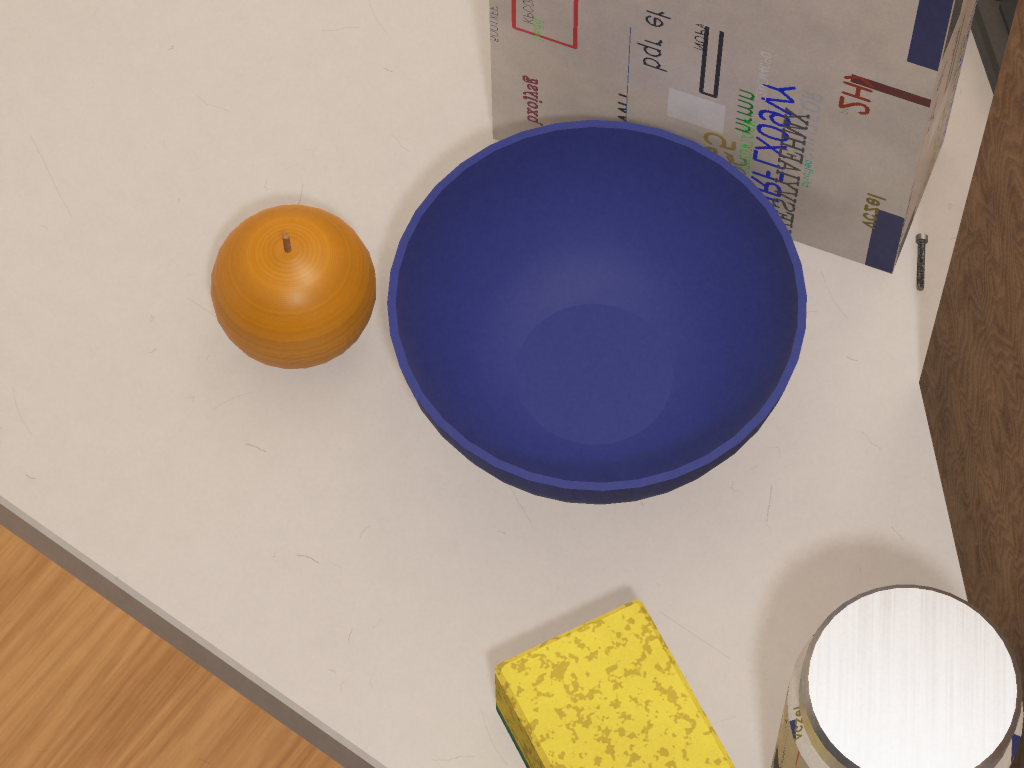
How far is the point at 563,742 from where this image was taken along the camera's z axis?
0.974m

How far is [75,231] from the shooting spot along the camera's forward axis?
110.7 cm

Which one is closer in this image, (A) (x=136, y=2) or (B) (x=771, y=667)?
(B) (x=771, y=667)

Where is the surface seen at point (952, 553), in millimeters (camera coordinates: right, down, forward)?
(157, 60, 1045)

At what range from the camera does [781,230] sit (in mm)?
1034

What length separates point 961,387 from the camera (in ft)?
3.285

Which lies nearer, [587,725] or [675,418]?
[587,725]

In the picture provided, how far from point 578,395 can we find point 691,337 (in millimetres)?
47

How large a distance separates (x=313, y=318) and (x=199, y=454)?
0.231 ft

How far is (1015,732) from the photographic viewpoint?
0.911 metres

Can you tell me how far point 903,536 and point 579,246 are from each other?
0.160 m

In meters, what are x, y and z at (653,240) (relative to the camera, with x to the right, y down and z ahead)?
(0.052, -0.053, 1.082)

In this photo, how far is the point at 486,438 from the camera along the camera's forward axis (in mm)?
1049

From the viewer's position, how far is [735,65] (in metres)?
1.013

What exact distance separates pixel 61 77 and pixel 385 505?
223 mm

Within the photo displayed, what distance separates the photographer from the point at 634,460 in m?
1.056

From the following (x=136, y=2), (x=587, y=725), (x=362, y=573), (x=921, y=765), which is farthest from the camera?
(x=136, y=2)
